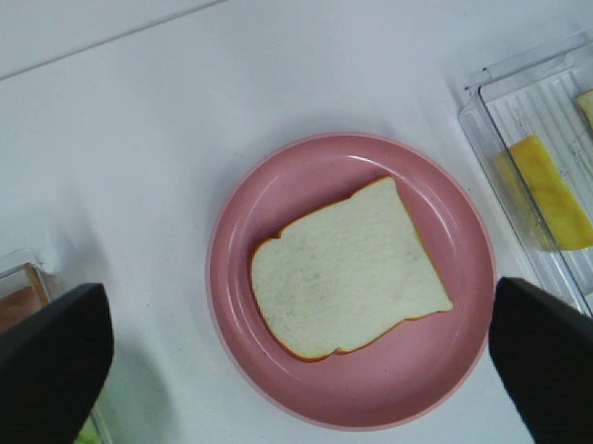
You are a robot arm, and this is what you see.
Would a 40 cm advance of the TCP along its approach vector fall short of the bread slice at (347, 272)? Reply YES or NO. NO
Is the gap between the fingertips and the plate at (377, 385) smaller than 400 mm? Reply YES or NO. YES
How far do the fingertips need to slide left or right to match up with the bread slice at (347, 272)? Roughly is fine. Close to 0.04 m to the right.
